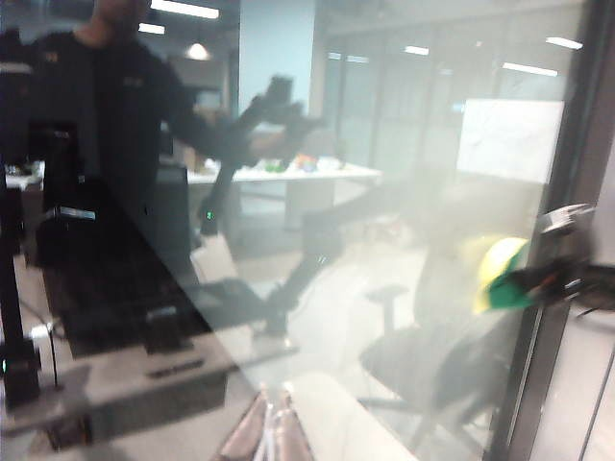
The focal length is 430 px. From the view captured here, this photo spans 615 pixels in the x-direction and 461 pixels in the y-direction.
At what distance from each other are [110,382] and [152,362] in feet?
0.364

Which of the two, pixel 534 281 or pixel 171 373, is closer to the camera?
pixel 534 281

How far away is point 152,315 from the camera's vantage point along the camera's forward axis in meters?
1.132

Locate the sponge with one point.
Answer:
(499, 273)

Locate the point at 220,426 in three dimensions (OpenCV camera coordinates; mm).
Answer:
(-205, 421, 944)

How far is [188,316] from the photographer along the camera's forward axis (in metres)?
1.249

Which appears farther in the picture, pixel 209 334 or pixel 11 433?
pixel 209 334

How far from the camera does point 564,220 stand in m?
0.564

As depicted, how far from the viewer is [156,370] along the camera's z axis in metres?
1.086

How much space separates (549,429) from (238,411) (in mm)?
631

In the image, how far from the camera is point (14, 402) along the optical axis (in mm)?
937

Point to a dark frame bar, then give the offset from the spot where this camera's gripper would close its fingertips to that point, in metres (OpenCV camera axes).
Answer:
(537, 384), offset (0.398, 0.230, 0.674)

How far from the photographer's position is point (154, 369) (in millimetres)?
1089

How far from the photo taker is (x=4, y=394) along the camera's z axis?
93.7 cm

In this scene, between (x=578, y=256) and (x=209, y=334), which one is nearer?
(x=578, y=256)

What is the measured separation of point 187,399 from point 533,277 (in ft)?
2.650

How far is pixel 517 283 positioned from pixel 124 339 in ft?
3.273

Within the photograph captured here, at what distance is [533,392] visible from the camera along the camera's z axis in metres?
0.775

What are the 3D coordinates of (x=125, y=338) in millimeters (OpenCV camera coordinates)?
(-510, 287, 1175)
